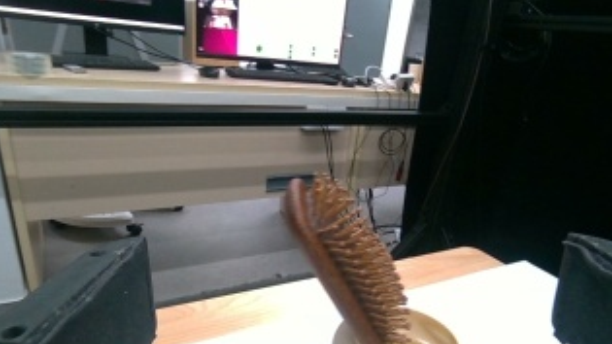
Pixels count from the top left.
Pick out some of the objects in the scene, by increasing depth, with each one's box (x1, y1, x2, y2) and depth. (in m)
- black keyboard: [52, 54, 159, 72]; 1.389 m
- black computer mouse: [198, 66, 221, 78]; 1.459 m
- black keyboard: [225, 66, 340, 86]; 1.567 m

